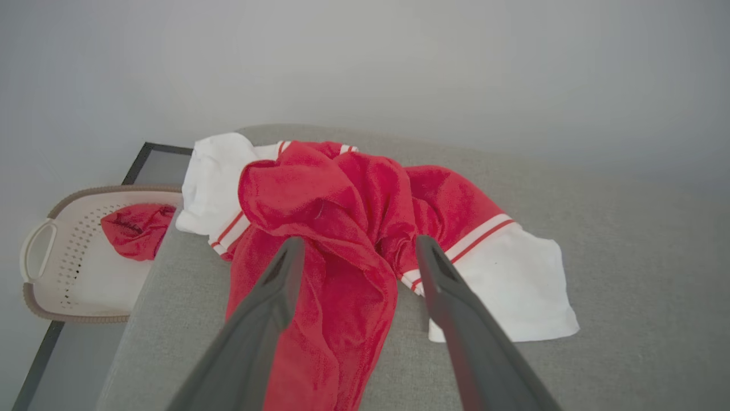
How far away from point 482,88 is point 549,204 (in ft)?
0.640

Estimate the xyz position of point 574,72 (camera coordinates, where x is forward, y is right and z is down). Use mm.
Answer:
(362, 280, -168)

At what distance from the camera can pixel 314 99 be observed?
499 mm

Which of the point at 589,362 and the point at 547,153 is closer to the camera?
the point at 589,362

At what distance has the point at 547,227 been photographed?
1.009 feet

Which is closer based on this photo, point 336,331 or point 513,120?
point 336,331

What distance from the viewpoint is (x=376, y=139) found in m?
0.368

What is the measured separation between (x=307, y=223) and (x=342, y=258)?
0.043 m

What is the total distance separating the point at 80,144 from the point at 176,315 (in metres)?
0.551

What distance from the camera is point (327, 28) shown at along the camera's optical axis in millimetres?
377

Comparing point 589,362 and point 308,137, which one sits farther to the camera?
point 308,137

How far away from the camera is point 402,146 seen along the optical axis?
362 mm

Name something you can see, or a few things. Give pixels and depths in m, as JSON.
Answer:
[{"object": "garment", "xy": [342, 228], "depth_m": 0.222}]

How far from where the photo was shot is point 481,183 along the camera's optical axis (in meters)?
0.336

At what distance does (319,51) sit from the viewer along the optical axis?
1.348ft

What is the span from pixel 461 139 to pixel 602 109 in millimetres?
207

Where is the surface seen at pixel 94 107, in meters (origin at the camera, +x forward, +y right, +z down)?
(0.557, -0.557, -0.188)

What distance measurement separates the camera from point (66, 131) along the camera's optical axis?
511 millimetres
